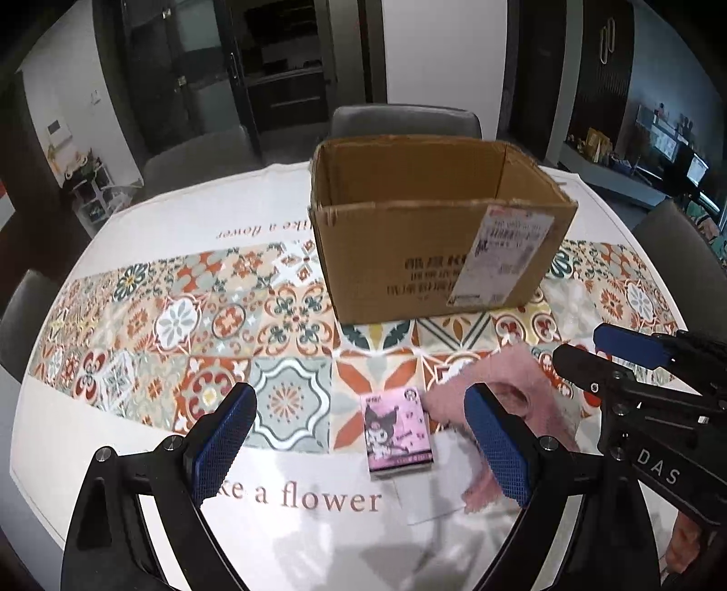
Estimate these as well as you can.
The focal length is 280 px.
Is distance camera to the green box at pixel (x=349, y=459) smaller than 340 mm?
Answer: not in view
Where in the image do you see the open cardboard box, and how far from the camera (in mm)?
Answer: (x=436, y=227), 198 mm
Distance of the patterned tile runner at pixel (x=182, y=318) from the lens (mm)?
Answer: 332
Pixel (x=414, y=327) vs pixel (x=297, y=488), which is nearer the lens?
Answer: pixel (x=297, y=488)
